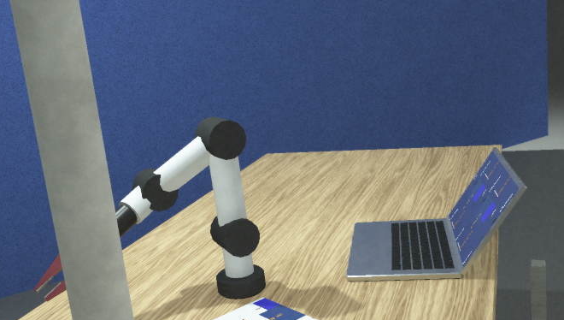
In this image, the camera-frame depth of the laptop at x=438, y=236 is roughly 1.31 m.
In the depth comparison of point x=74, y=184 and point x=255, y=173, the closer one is point x=74, y=184.
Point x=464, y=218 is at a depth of 1.29 m.
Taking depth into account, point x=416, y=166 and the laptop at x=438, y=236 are 0.66 m apart.
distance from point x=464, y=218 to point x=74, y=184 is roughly 0.86 m
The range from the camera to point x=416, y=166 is 1.95 m.
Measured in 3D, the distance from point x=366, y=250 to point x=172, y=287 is 0.40 m.
